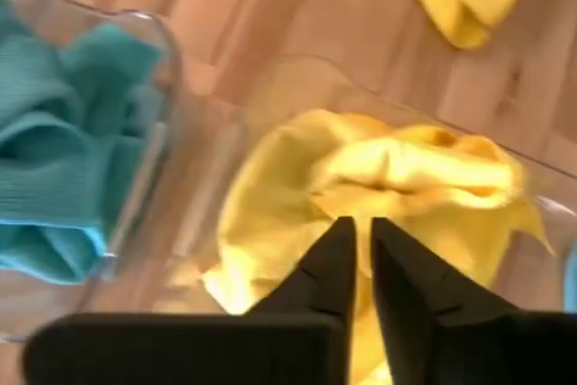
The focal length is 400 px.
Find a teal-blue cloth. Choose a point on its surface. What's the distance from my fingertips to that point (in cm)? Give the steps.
Where the fingertips would meet: pixel (367, 238), depth ≈ 11.0 cm
Teal-blue cloth: pixel (52, 218), depth ≈ 19.3 cm
Ahead = object depth − fingertip depth = 19.3 − 11.0 = 8.3 cm
Right of the fingertips ≈ -14.7 cm
Down from the fingertips ≈ 0.5 cm
Total distance = √(ahead² + right² + down²) = √(8.3² + (-14.7)² + 0.5²) = 16.9 cm
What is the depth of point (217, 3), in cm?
30.7
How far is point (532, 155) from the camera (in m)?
0.316
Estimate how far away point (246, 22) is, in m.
0.307
